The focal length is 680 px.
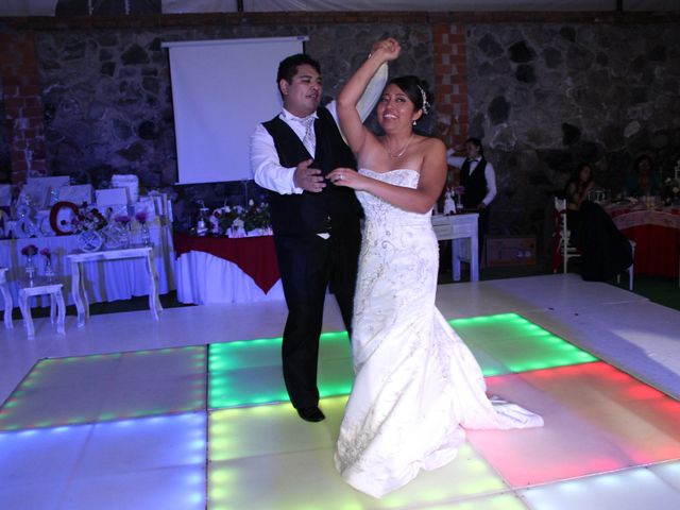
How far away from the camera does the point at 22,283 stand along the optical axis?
5.44 metres

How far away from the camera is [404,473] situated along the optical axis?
2.67m

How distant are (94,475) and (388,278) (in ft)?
5.01

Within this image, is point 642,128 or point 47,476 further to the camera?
point 642,128

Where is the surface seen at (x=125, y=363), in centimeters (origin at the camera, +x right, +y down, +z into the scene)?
(-144, 73, 457)

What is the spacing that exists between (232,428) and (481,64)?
6.67m

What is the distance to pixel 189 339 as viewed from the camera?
202 inches

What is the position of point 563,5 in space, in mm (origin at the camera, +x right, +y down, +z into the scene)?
(2879, -3207, 8734)

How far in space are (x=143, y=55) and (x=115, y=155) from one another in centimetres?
121

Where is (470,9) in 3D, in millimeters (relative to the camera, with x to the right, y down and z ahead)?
(1639, -3098, 8547)

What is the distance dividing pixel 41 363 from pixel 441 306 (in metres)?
3.12

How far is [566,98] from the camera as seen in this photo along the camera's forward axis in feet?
29.2

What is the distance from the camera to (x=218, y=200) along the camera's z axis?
323 inches

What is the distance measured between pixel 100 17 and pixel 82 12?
22 cm

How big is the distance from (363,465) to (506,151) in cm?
680

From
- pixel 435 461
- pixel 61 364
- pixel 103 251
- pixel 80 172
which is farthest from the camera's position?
pixel 80 172

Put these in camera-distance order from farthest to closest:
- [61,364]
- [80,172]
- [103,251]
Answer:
[80,172]
[103,251]
[61,364]

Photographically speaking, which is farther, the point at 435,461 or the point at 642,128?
the point at 642,128

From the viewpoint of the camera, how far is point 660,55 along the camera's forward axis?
29.9ft

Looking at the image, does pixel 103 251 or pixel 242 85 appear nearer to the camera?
pixel 103 251

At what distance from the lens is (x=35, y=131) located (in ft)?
25.3

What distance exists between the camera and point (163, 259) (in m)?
6.91

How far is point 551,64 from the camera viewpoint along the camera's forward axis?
883cm
